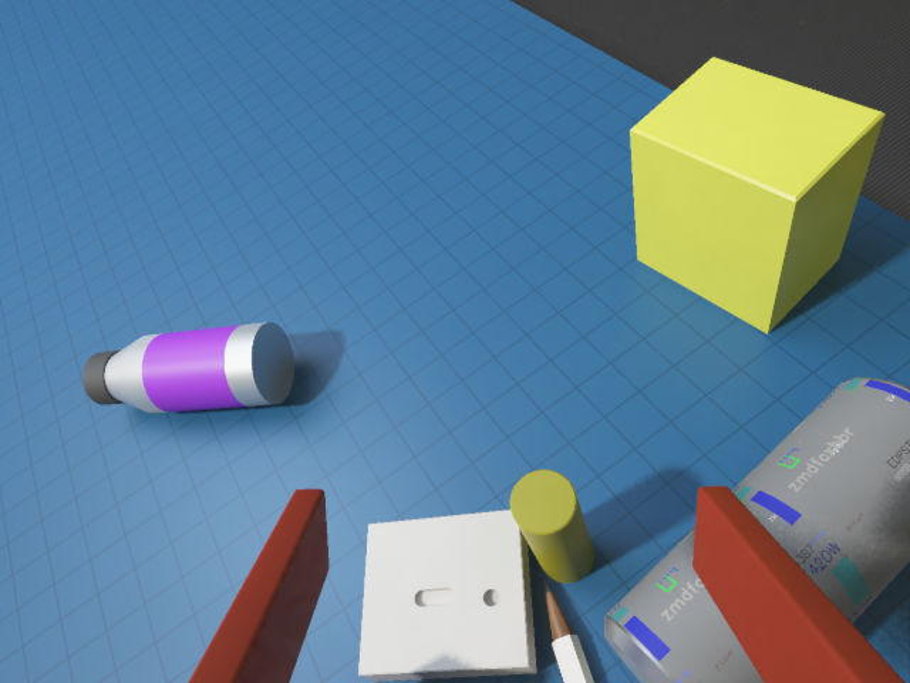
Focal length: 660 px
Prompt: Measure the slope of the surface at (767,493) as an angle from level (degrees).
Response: 35 deg

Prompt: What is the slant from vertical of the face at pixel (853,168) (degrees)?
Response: 0 deg

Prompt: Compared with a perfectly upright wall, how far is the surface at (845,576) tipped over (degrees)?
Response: 50 deg

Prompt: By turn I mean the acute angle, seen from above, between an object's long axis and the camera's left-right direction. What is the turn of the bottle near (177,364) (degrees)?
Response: 4 deg

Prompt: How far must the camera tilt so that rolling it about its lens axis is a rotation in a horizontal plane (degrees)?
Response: 37 deg

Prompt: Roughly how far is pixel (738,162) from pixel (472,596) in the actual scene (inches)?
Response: 7.7 inches

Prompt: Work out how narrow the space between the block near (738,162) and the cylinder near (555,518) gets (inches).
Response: 5.0 inches

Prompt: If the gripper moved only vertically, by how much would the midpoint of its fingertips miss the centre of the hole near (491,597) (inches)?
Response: 1.4 inches

